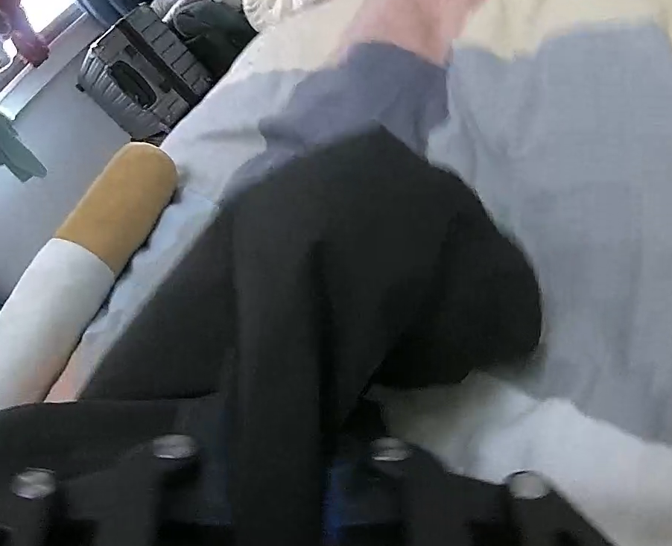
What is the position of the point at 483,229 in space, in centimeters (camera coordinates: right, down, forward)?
(4.7, -1.3, 14.0)

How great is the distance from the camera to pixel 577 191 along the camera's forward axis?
16.4 centimetres

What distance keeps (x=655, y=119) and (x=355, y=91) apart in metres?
0.209

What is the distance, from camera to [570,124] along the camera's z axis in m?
0.181

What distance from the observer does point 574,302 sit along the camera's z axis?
144 mm

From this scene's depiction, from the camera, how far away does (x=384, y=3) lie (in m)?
0.371

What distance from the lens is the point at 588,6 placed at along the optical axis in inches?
8.25

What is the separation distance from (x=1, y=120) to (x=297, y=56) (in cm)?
123.8

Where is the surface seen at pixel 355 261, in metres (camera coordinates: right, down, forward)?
(0.005, -0.003, 0.118)

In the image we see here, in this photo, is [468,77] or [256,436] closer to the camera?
[256,436]

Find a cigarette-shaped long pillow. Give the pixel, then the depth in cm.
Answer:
[76,273], 32.4 cm

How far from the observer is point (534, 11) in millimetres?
238

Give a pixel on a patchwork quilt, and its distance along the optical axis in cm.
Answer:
(657, 169), 14.4 cm

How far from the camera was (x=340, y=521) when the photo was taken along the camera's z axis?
73 millimetres

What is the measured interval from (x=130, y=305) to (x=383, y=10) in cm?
33.0

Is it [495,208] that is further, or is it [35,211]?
[35,211]

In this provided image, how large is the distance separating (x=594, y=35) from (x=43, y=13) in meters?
2.090

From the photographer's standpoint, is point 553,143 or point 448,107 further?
point 448,107

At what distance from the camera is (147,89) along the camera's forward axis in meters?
1.327
